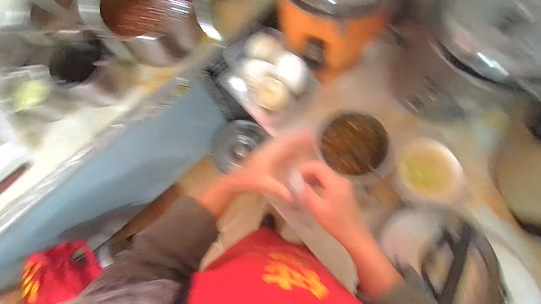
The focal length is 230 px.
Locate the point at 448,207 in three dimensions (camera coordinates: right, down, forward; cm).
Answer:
(44.3, 13.8, 56.9)

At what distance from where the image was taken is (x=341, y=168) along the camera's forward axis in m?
0.634

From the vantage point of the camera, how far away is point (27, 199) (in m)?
0.666

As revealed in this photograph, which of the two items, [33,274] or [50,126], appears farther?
[33,274]

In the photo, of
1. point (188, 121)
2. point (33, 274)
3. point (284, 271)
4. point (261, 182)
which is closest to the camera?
point (284, 271)

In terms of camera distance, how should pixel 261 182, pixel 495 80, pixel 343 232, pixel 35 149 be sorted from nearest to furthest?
pixel 343 232 < pixel 261 182 < pixel 495 80 < pixel 35 149

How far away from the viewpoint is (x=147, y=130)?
43.20 inches

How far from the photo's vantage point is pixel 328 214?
32.3cm

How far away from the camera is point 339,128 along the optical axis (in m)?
0.674

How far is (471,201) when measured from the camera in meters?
0.632

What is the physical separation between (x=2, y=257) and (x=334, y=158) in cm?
117.9

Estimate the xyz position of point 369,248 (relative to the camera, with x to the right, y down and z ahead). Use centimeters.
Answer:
(13.5, 13.2, 31.1)

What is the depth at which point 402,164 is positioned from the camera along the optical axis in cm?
61.1

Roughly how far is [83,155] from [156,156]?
1.728 feet

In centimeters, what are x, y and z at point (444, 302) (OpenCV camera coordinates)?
(38.1, 32.9, 49.9)

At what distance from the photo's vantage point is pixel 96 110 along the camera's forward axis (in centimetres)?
74.7

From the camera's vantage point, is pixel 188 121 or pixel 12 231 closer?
pixel 12 231

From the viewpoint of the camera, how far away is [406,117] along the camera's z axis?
725 millimetres

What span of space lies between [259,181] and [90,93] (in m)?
0.654

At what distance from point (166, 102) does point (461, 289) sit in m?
0.971

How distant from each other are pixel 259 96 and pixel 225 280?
553 millimetres

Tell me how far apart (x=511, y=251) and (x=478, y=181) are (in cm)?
18.9

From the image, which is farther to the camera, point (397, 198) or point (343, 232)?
point (397, 198)
